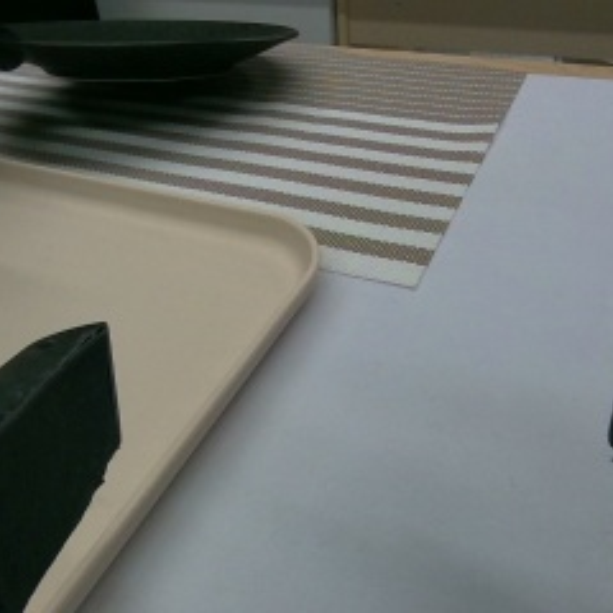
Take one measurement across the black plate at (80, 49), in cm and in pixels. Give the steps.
Physical size ≈ 14.5 cm
Edge pixels: (24, 51), (259, 51)
Apparent size = 259 - 24 = 235 px
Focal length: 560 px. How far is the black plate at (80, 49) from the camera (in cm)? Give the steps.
Depth = focal length * physical size / apparent size = 560 * 14.5 / 235 = 34.6 cm
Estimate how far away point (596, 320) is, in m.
0.191
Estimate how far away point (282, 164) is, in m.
0.290
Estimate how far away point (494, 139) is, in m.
0.298
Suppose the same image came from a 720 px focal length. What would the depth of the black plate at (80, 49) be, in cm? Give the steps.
Depth = focal length * physical size / apparent size = 720 * 14.5 / 235 = 44.4 cm
